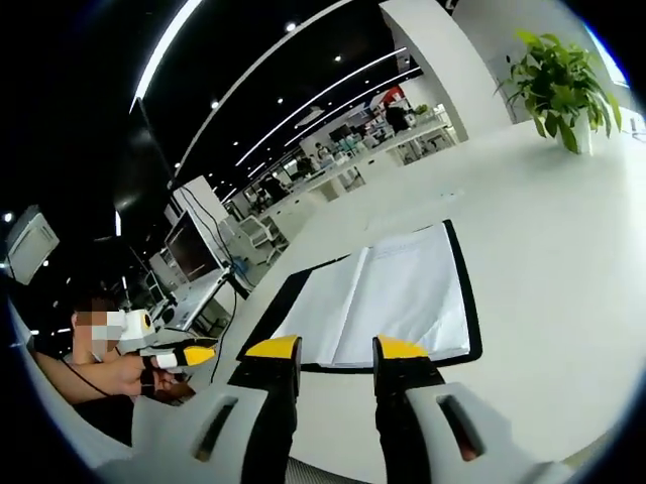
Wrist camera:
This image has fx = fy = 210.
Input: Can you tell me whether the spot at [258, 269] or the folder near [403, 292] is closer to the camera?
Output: folder near [403, 292]
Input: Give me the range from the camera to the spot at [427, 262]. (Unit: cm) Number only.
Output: 34.2
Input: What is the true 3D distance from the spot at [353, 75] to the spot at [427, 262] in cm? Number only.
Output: 540.8
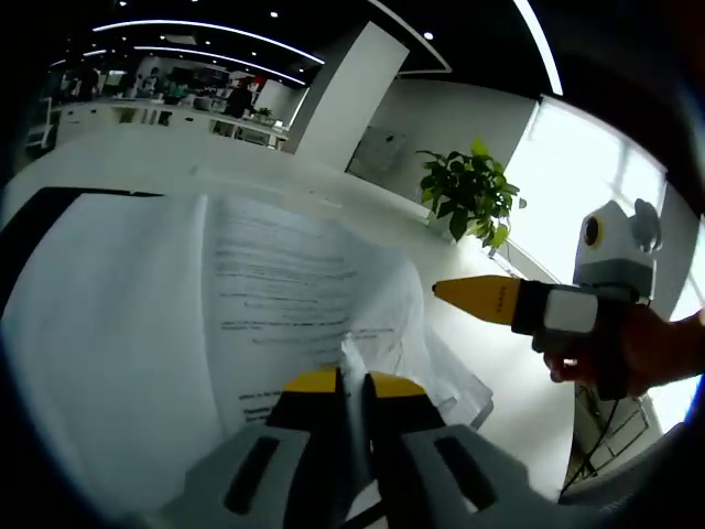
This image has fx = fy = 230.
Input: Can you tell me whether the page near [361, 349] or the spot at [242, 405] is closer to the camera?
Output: spot at [242, 405]
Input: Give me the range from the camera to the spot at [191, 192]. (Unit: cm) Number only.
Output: 23.4
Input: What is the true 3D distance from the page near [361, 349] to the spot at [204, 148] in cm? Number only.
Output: 61.1
